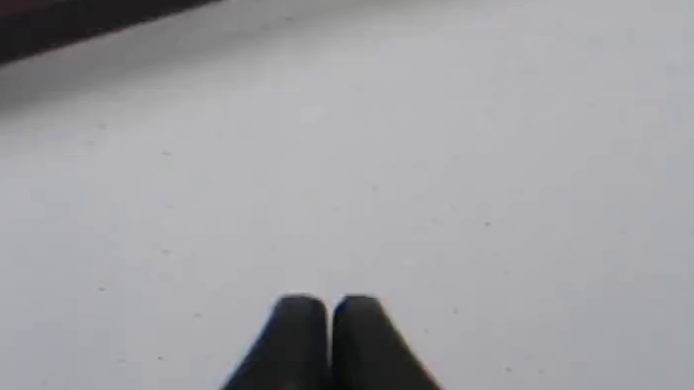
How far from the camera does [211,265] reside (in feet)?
0.768

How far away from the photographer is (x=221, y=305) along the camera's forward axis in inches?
9.25

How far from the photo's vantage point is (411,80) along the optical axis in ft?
0.751

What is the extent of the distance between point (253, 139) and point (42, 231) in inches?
2.38

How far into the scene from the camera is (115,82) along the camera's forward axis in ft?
0.757

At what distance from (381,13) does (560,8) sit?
4.5cm

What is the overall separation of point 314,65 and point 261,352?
0.140m

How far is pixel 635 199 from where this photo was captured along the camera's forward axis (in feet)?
0.755

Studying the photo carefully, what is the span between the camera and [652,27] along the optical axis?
8.92 inches

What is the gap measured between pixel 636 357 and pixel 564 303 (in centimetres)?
2.3

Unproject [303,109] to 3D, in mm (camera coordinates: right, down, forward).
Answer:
(-11, -22, 230)

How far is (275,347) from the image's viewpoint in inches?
3.90

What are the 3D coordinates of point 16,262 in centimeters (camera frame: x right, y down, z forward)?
(-8.6, 1.8, 23.5)

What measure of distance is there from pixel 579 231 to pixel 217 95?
0.099 meters

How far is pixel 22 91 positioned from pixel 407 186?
0.103 meters

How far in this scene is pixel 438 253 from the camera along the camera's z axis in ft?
0.763

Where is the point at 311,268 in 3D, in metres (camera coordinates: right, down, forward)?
(-0.009, 0.019, 0.234)

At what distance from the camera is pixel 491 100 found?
0.229m
